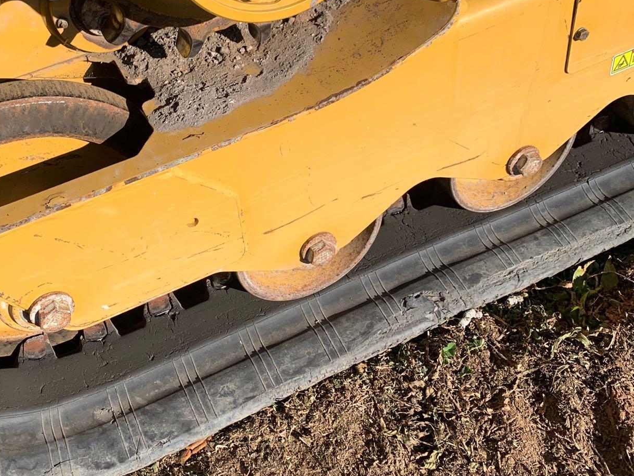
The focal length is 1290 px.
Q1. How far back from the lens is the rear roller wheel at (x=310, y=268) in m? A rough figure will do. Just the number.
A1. 1.3

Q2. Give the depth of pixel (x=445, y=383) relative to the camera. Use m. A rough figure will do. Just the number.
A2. 1.4

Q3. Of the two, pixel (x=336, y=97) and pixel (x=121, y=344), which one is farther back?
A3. pixel (x=121, y=344)

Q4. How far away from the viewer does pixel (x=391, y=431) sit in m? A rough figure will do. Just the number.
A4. 1.3

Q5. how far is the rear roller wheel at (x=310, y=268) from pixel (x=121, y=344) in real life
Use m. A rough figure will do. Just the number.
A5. 0.2

